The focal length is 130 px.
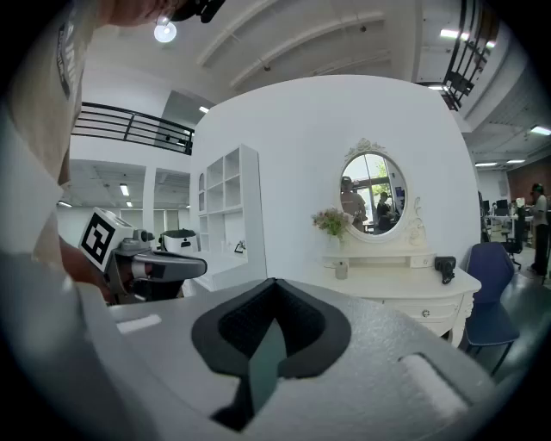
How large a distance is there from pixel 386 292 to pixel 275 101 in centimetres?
190.2

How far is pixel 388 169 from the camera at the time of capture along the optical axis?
2.287 feet

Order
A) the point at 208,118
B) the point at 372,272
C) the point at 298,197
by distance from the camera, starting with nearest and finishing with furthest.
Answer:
1. the point at 372,272
2. the point at 298,197
3. the point at 208,118

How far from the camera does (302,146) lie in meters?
1.058

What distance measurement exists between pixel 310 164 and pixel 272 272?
1090mm

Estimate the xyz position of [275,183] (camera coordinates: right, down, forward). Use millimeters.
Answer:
(-10, -324, 1246)

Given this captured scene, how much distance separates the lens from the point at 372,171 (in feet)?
2.508

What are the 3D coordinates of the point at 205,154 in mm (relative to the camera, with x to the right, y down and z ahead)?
(-1330, -1176, 2140)

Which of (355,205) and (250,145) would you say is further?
(250,145)

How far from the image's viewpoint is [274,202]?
1258 millimetres

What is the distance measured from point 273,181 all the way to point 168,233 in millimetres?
1897

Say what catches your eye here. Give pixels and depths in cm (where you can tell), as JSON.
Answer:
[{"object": "grey pot", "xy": [341, 271], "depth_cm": 63.2}, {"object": "oval mirror", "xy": [374, 195]}]

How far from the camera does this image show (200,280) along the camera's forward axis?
961mm

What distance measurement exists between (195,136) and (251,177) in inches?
103.44

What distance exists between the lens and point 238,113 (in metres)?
1.604

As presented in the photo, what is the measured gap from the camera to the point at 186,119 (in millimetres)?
2585

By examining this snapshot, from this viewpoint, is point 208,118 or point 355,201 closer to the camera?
point 355,201

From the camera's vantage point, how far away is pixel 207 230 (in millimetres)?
1526
